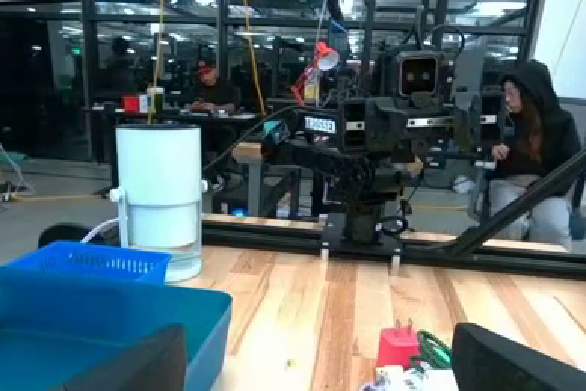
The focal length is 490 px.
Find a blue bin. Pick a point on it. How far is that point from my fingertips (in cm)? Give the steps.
Where the fingertips would meet: at (324, 347), depth ≈ 11.0 cm
Blue bin: at (67, 257), depth ≈ 58.1 cm
Ahead = object depth − fingertip depth = 58.1 − 11.0 = 47.1 cm
Right of the fingertips ≈ -26.3 cm
Down from the fingertips ≈ -2.4 cm
Total distance = √(ahead² + right² + down²) = √(47.1² + (-26.3)² + (-2.4)²) = 54.0 cm
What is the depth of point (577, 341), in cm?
52.9
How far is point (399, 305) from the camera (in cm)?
59.8
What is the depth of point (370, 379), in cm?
44.3
